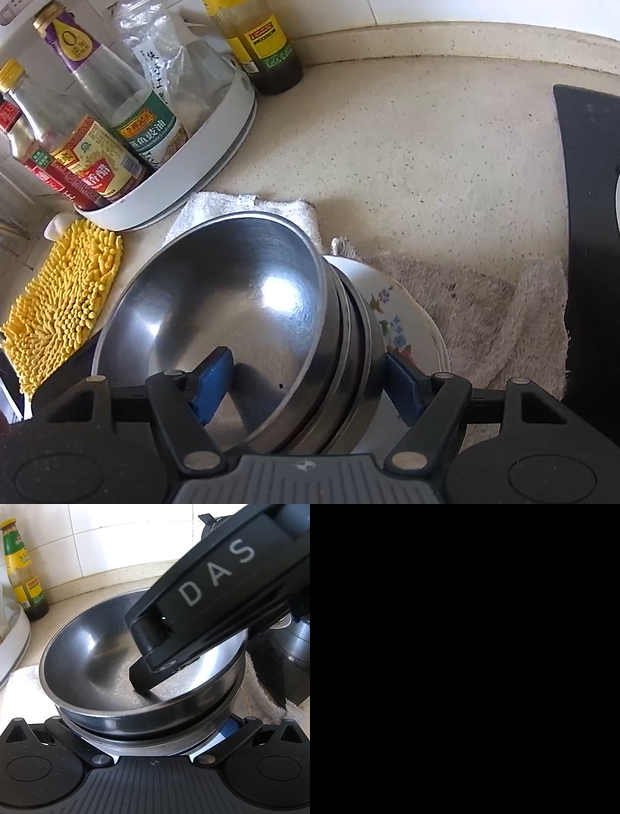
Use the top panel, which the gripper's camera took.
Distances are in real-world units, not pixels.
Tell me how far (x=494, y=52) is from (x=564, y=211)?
23.0 centimetres

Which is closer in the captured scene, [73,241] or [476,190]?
[476,190]

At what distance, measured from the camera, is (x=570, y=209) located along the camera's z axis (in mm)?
205

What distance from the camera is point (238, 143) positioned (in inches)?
15.46

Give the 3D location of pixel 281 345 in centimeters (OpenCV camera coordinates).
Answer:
(-1.2, 3.9, 14.3)

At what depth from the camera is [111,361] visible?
0.13 meters

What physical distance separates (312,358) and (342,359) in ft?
0.05

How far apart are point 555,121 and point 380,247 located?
214 millimetres

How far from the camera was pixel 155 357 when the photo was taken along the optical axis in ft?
0.49

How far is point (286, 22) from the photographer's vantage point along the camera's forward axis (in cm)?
40.2

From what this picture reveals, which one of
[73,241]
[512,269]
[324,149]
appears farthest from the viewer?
[73,241]

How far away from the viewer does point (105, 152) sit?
30.9cm

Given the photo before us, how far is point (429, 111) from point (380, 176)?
0.10 metres

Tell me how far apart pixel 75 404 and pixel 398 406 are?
0.10m

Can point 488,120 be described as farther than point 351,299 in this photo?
Yes

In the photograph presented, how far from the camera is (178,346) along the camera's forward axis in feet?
0.51

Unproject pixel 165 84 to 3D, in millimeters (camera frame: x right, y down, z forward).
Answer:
(-170, -202, 359)

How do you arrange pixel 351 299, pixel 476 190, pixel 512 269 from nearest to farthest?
pixel 351 299
pixel 512 269
pixel 476 190

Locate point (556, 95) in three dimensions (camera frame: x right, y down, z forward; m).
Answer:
(0.243, -0.159, 0.259)

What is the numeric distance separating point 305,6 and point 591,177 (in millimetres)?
376

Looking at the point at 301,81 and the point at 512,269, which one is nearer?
the point at 512,269

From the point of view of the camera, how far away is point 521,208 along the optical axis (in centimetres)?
22.8

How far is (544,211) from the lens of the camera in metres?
0.22
